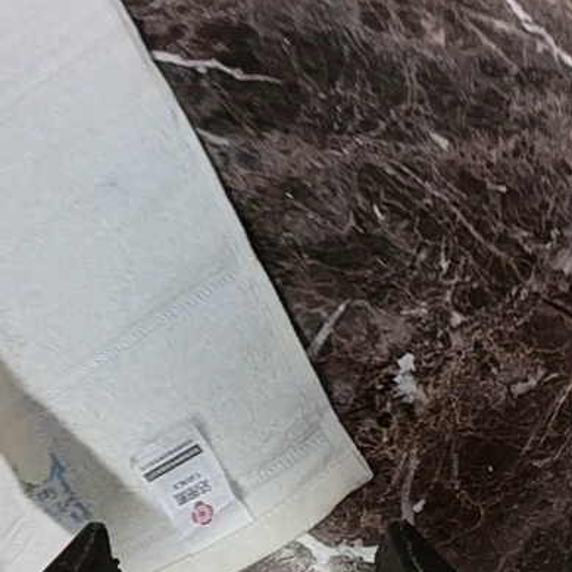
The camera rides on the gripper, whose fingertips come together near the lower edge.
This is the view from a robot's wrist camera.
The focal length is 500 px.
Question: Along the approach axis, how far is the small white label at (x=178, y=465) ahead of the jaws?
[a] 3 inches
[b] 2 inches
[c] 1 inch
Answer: [a]

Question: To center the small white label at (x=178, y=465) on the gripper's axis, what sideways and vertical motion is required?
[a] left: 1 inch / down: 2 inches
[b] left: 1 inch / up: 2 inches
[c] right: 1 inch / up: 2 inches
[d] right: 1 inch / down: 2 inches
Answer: [a]

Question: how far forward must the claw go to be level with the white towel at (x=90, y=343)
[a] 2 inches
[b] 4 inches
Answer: [b]

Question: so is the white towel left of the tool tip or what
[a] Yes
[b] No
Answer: [a]

